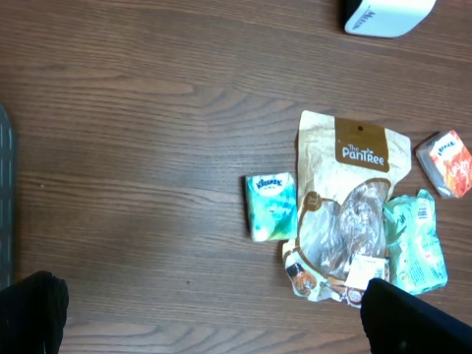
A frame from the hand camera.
Would moving the gripper ahead by 140 millimeters carry its fingertips past the small orange packet at [446, 160]?
Answer:
no
From the teal packet at [418, 265], is the small orange packet at [446, 160] down or up in the frame?
Answer:
up
Which sideways direction, as seen in the image, moves the gripper away from the teal packet at [418, 265]?
Answer:
left
Must the small orange packet at [446, 160] go left or right to be in the horizontal centre of the picture?
Answer:
left
Would a 100 millimeters advance along the gripper axis move the fingertips beyond the level of the teal packet at [418, 265]?
Answer:
no
